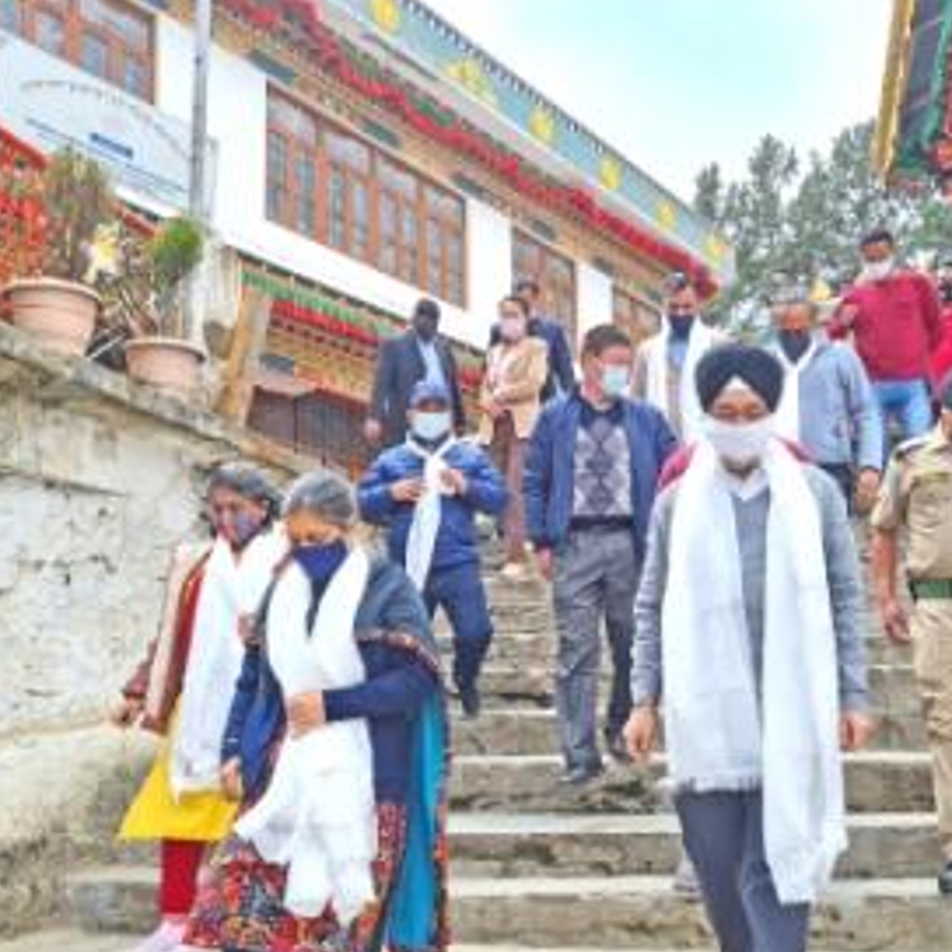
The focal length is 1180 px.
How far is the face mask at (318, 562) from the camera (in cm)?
271.0
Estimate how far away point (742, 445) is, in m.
2.65
